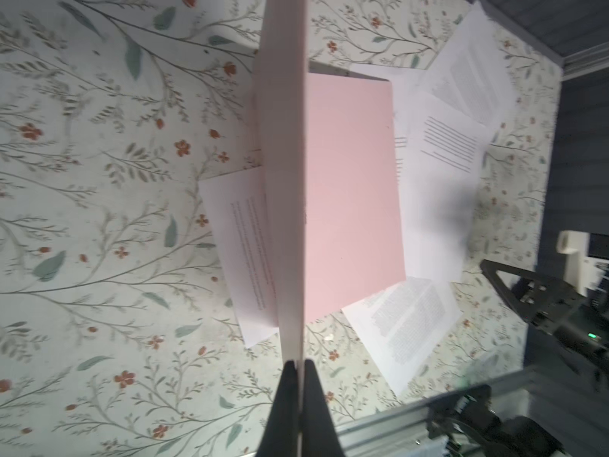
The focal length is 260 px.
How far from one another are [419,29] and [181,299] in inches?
20.62

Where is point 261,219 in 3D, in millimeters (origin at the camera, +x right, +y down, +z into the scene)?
(-56, -10, 334)

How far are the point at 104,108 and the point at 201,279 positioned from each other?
0.19 m

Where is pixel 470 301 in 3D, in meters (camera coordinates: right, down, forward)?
(0.350, 0.144, 0.552)

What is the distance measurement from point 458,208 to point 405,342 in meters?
0.26

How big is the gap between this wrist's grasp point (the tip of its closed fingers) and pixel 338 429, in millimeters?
422

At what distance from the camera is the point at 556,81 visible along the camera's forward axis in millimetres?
628

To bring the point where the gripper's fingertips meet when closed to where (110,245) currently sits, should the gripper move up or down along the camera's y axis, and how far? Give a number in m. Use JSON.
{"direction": "up", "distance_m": 0.035}

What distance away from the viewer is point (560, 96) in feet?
2.29

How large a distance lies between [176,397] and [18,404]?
142 millimetres

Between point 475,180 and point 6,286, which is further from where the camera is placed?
point 475,180

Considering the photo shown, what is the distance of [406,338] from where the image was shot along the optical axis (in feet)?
1.56

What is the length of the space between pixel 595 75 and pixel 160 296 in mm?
1030

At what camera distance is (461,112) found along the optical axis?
1.602ft

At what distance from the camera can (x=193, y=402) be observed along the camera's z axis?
0.32 m

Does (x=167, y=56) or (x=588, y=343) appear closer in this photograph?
(x=167, y=56)

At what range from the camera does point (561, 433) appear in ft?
2.15

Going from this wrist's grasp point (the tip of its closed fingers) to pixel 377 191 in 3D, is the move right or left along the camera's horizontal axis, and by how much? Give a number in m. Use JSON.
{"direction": "right", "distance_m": 0.103}

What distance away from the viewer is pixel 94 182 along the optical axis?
253mm

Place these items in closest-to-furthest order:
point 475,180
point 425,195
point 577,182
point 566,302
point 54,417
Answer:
1. point 54,417
2. point 566,302
3. point 425,195
4. point 475,180
5. point 577,182

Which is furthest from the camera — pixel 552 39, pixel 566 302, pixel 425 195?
pixel 552 39

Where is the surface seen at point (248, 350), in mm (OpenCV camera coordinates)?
(-76, 152, 341)

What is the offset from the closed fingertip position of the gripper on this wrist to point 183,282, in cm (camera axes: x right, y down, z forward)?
(-13.9, 0.8, 20.4)

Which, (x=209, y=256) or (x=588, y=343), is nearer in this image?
(x=209, y=256)

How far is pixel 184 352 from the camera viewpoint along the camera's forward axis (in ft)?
1.00

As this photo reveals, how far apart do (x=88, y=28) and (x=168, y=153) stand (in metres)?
0.12

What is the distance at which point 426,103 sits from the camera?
44.7 cm
